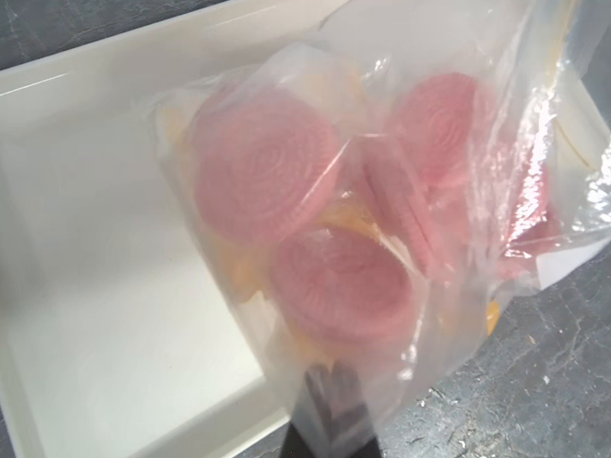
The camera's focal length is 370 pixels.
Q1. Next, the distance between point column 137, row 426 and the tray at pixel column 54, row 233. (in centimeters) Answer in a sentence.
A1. The actual distance between point column 137, row 426 and the tray at pixel column 54, row 233 is close to 10.9 centimeters.

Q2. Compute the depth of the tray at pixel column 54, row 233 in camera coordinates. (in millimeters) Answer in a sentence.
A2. In this image, the depth of the tray at pixel column 54, row 233 is roughly 216 millimeters.

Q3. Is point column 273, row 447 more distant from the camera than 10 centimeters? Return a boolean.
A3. true

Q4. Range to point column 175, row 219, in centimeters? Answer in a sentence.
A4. Point column 175, row 219 has a depth from the camera of 22.4 centimeters.

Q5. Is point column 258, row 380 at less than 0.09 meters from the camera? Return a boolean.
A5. false

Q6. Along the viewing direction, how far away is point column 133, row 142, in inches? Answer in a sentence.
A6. The estimated depth of point column 133, row 142 from the camera is 8.9 inches.

